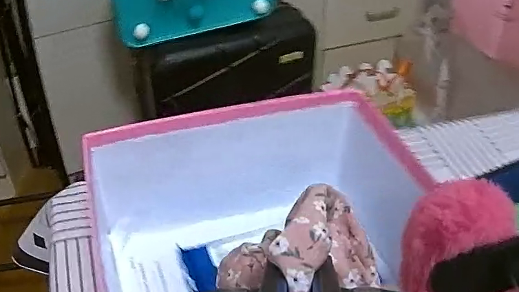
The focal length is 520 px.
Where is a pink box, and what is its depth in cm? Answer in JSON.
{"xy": [220, 126], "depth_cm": 36.0}
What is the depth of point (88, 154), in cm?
31.7
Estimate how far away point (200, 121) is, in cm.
35.1
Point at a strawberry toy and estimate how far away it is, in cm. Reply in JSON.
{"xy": [454, 226], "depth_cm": 17.3}
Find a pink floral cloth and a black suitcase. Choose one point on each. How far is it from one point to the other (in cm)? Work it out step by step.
Pink floral cloth: at (323, 240), depth ≈ 14.1 cm
Black suitcase: at (234, 60), depth ≈ 95.1 cm
Offset in the image plane ≈ 22.3 cm
Depth offset = 95.1 − 14.1 = 81.0 cm
Straight-line distance = √(offset in the image plane² + depth offset²) = √(22.3² + 81.0²) = 84.0 cm
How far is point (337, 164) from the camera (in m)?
0.425
